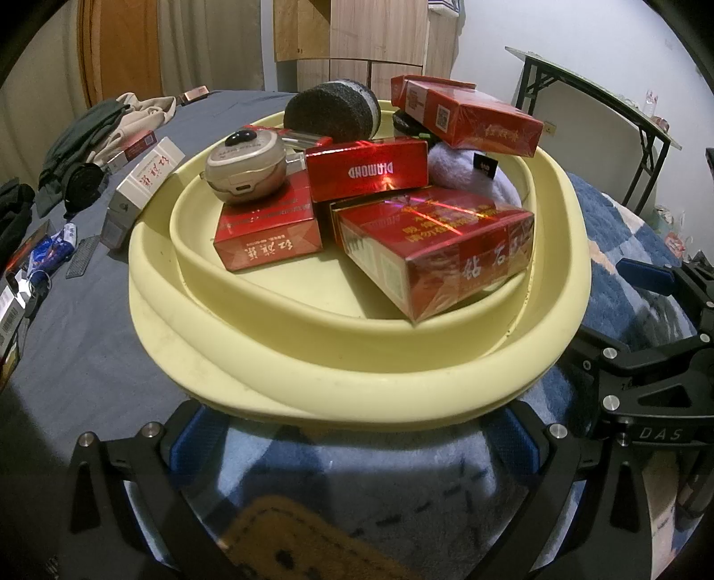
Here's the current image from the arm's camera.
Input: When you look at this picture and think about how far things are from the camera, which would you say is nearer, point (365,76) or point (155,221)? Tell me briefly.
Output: Point (155,221), it seems.
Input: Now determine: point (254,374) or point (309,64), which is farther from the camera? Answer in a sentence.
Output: Point (309,64), it's more distant.
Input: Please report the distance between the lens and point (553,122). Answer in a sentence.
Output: I'd estimate 1.081 meters.
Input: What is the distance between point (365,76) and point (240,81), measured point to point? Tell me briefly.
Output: Estimated: 0.734 meters.
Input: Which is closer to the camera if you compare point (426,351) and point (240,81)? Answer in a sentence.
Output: The nearer one is point (426,351).
